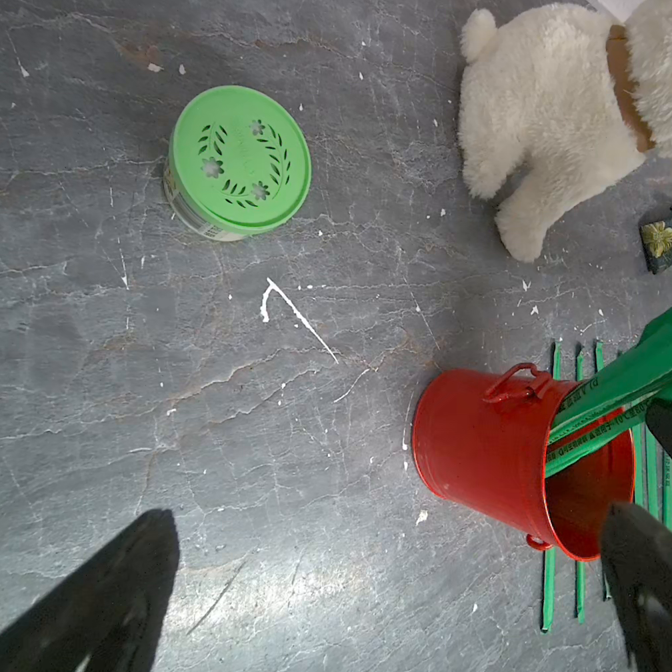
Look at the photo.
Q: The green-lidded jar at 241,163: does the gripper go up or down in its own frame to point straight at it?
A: Move up.
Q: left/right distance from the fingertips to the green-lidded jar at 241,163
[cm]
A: About 7.3 cm to the left.
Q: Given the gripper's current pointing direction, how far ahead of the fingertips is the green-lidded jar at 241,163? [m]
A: 0.158 m from the fingertips.
